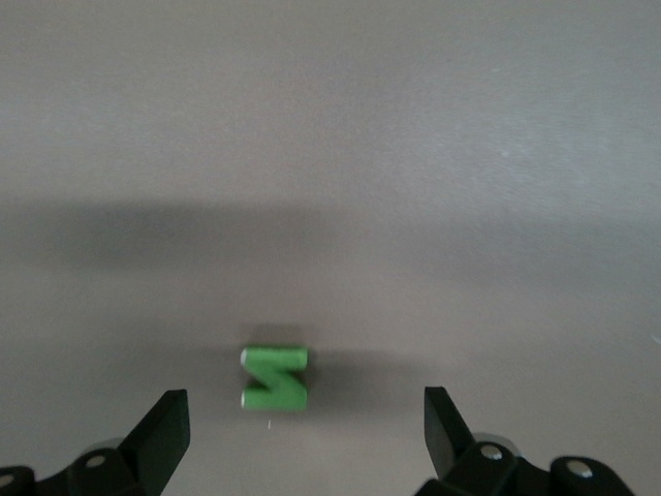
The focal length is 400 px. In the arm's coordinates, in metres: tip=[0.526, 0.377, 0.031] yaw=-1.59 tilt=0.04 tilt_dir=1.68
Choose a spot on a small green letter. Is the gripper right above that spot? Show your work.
Small green letter: pixel (274, 378)
Where the gripper would land: (312, 364)
Offset right in the image: about -0.017 m
Offset up in the image: about -0.004 m
Image right, in the arm's axes = (cos(yaw), sin(yaw)) = (cos(-1.59), sin(-1.59)) = (-0.019, -1.000)
Image up, in the arm's axes = (-sin(yaw), cos(yaw)) = (1.000, -0.019)
Move = offset right * image right + offset up * image up = -0.017 * (-0.019, -1.000) + (-0.004) * (1.000, -0.019) = (-0.004, 0.017) m
New position = tip + move = (0.526, 0.377) + (-0.004, 0.017) = (0.522, 0.394) m
Length of the move = sqrt((-0.004)^2 + 0.017^2) = 0.017 m
Lined up (within 0.02 m)? 0.017 < 0.02, so yes
